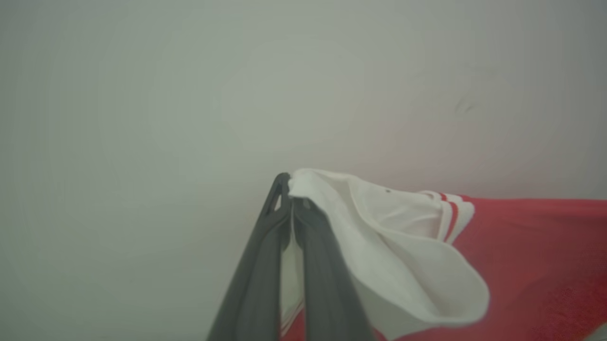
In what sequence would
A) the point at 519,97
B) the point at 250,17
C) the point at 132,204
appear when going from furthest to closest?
the point at 132,204 > the point at 519,97 > the point at 250,17

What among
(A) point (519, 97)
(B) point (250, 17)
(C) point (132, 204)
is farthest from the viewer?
(C) point (132, 204)

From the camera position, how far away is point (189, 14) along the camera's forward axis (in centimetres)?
18.3

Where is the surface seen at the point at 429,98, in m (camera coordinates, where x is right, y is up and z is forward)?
(0.117, 0.059, 0.213)

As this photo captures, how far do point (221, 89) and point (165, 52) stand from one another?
0.176ft

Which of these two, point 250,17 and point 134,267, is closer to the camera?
point 250,17

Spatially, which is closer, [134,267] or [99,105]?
[99,105]

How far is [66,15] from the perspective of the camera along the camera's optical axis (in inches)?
7.05

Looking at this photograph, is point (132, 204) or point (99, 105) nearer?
point (99, 105)

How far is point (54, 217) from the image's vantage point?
10.12 inches

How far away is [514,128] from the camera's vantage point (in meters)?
0.23

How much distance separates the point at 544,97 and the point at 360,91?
184mm

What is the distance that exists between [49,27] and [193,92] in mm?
130

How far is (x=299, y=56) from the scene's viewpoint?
19.8 centimetres

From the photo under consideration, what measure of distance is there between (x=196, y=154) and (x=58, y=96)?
0.441 feet

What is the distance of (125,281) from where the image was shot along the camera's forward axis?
296 mm

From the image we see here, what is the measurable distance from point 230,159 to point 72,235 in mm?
227

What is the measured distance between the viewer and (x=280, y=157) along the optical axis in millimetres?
233

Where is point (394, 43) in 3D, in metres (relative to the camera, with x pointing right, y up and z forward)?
(0.078, 0.101, 0.196)

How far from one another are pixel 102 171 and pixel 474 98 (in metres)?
0.38

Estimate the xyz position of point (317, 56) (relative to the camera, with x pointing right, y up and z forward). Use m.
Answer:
(0.013, 0.090, 0.198)

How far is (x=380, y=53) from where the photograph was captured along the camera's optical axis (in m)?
0.20

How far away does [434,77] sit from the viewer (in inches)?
8.13
